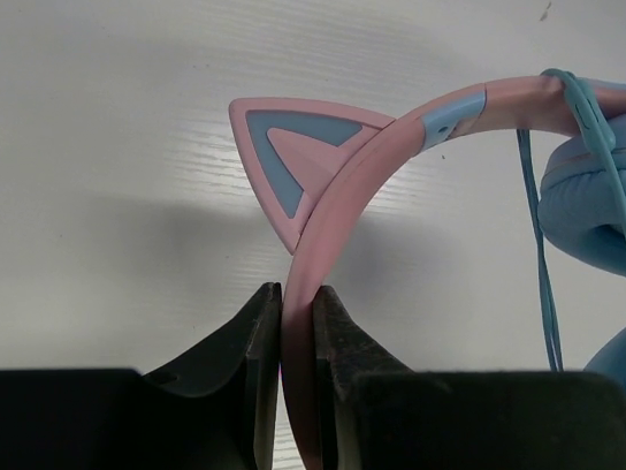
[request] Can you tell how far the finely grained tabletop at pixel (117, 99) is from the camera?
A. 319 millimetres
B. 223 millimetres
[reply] B
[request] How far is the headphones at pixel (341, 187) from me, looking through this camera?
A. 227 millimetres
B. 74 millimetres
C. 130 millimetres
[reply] C
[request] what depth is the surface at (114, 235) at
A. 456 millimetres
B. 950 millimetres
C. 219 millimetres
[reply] C
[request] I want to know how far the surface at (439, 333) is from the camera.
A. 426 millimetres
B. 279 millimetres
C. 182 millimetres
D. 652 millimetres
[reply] B
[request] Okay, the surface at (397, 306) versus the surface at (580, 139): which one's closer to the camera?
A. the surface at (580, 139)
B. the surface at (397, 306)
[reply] A
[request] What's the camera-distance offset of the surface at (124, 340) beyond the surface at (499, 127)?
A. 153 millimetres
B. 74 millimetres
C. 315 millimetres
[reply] B
